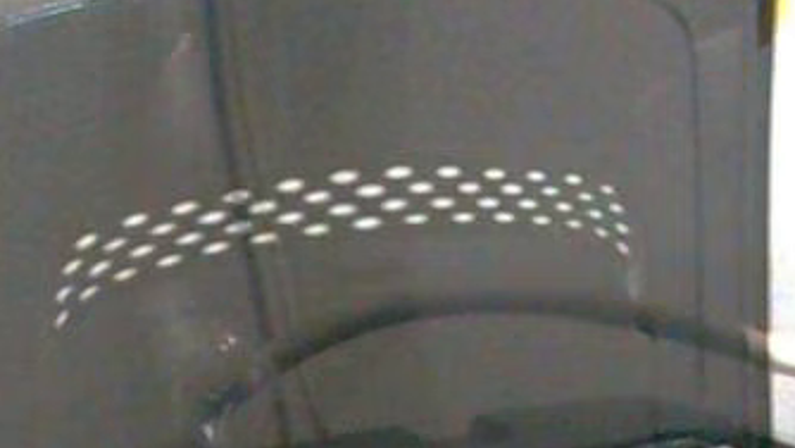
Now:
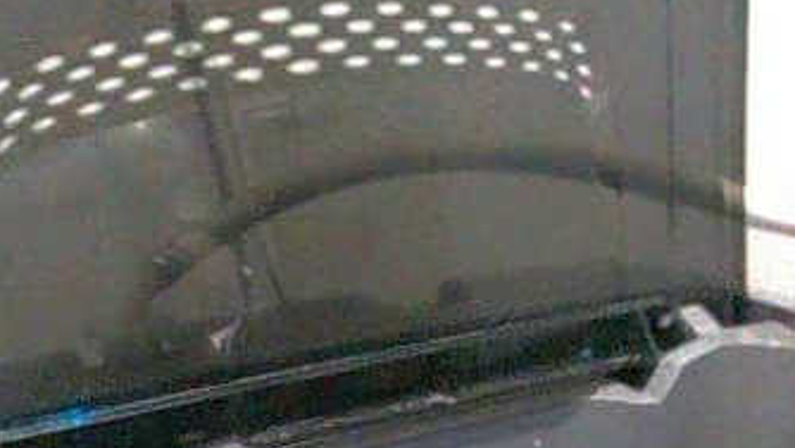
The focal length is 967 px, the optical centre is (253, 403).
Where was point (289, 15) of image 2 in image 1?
[356, 177]
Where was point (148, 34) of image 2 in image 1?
[227, 193]
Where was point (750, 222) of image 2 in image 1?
[776, 369]
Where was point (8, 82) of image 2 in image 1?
[95, 236]
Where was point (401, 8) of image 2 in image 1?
[458, 171]
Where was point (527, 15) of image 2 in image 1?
[571, 179]
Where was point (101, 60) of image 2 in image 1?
[182, 217]
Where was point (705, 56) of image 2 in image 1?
[731, 215]
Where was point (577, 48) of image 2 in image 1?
[615, 208]
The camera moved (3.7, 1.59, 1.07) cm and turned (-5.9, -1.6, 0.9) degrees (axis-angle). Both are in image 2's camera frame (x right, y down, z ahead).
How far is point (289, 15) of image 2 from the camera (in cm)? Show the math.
Same point in image 1: (356, 177)
Lens distortion: small
Corrected for the turn = (356, 177) rotated by (5.9, 1.6, -0.9) degrees = (382, 66)
Disparity in x = 382 - 289 = 93 px
Pixels from centre = 382 - 253 = 129 px
Depth = (focal length × move right - pixels from centre × move ahead) / disparity = (967 × 3.7 - 129 × 1.07) / 93 = (3577.9 - 138.03) / 93 = 3439.87 / 93 = 37.0 cm
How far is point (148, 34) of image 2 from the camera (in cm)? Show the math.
Same point in image 1: (227, 193)
Lens distortion: small
Corrected for the turn = (227, 193) rotated by (5.9, 1.6, -0.9) degrees = (249, 86)
Disparity in x = 249 - 148 = 101 px
Pixels from centre = 249 - 253 = -4 px
Depth = (focal length × move right - pixels from centre × move ahead) / disparity = (967 × 3.7 - (-4) × 1.07) / 101 = (3577.9 - (-4.28)) / 101 = 3582.18 / 101 = 35.5 cm
